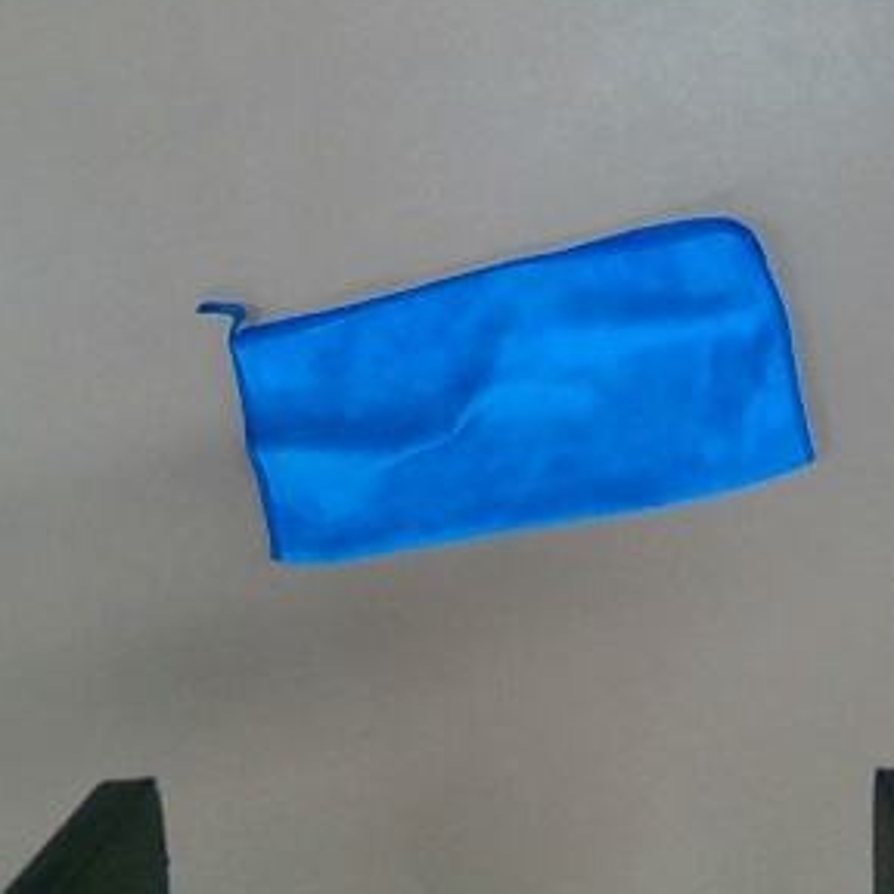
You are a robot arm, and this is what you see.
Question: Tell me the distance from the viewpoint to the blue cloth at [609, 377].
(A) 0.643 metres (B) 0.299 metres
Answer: A

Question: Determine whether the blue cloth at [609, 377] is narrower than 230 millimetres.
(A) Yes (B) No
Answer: A

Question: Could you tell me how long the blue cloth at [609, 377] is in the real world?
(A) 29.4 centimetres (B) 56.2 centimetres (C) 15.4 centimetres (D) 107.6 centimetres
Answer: A

